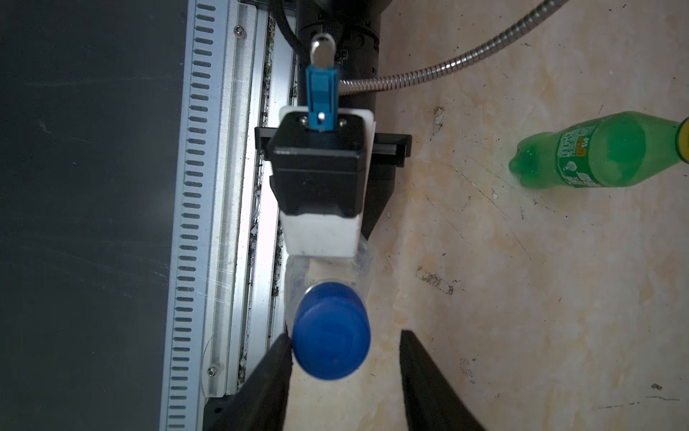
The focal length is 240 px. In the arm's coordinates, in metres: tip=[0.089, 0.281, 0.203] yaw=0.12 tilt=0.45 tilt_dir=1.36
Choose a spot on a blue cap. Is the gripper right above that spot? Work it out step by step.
Blue cap: pixel (331, 335)
Where the gripper would land: (348, 349)
Gap right in the picture ≈ -0.007 m
Gap up in the picture ≈ 0.008 m
Picture right, in the arm's axes = (cos(yaw), sin(yaw)) = (cos(0.12), sin(0.12)) = (0.993, 0.120)
Picture up, in the arm's axes = (-sin(yaw), cos(yaw)) = (-0.120, 0.993)
Move = gap right × picture right + gap up × picture up = -0.007 × (0.993, 0.120) + 0.008 × (-0.120, 0.993) = (-0.008, 0.007) m
Target = tip + move = (0.089, 0.281) + (-0.008, 0.007) = (0.081, 0.288) m
Length of the move = √((-0.008)² + 0.007²) = 0.011 m
Lined up (within 0.02 m)? 0.011 < 0.02, so yes
